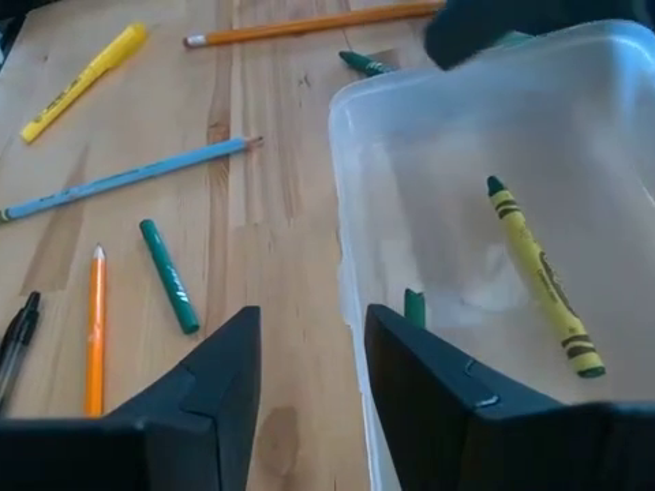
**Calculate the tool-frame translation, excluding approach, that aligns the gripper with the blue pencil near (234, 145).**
left 1.3 inches, up 0.8 inches

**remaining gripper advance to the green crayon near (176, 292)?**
3.8 inches

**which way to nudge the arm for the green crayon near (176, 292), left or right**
left

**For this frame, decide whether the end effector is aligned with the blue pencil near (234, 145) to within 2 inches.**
yes

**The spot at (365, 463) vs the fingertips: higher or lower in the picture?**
lower

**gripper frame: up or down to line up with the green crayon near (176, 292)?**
down

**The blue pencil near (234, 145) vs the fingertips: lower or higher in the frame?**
higher

